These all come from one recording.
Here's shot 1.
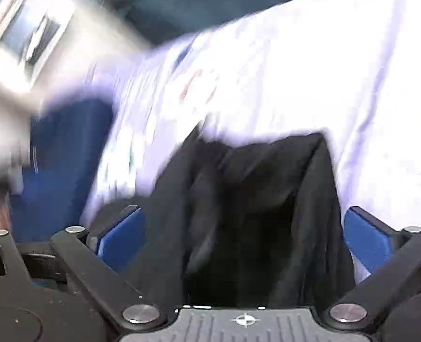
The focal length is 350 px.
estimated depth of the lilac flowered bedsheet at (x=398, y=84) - 35.7 centimeters
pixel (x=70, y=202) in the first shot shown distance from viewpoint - 66.0 centimeters
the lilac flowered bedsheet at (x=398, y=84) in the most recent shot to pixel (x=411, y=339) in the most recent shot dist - 38.1 centimeters
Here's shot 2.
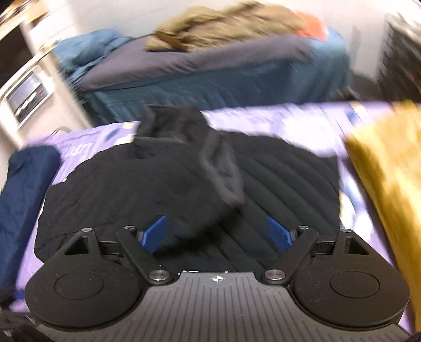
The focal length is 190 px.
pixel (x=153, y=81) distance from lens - 85.9 centimeters
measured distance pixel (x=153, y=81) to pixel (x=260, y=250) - 90.9 centimeters
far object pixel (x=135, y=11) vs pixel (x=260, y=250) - Pixel (x=135, y=11)
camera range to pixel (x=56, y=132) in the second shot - 65.5 centimeters
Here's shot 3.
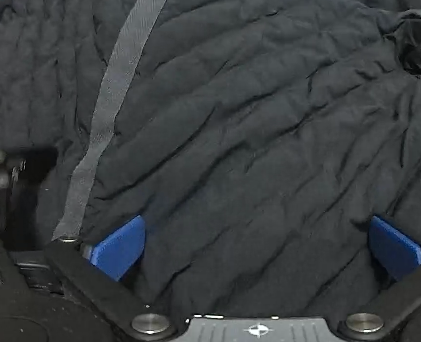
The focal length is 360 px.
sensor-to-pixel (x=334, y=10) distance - 21.1 centimeters
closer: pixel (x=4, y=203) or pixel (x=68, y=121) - Pixel (x=4, y=203)
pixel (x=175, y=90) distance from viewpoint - 19.0 centimeters
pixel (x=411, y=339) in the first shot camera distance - 4.7 centimeters
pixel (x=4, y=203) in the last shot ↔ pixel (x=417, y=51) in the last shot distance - 25.6 centimeters
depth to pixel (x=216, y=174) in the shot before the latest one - 25.3 centimeters
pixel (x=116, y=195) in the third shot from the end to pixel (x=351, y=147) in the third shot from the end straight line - 43.1 centimeters
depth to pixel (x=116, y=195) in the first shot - 64.0 centimeters
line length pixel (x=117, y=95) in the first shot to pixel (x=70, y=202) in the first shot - 27.2 centimeters
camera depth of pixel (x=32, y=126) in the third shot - 21.6 centimeters
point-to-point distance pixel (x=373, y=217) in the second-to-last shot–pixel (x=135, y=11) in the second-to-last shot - 185.0 centimeters
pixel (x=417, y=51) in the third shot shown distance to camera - 19.7 centimeters
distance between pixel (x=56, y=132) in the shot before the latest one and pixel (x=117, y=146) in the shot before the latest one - 59.1 centimeters
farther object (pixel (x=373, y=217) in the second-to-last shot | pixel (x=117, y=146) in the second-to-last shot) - Pixel (x=117, y=146) in the second-to-last shot
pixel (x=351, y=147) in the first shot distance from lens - 37.2 centimeters
